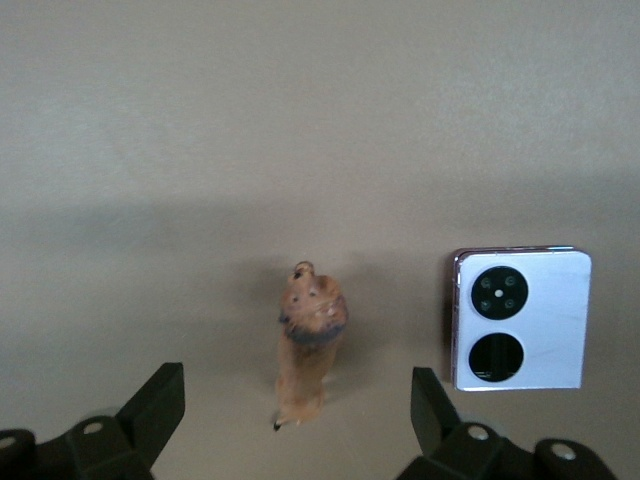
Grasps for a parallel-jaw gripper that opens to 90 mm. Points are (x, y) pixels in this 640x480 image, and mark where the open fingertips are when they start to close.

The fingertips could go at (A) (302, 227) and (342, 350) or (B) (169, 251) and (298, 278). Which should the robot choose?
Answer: A

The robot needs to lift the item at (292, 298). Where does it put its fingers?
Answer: [[266, 279], [370, 303]]

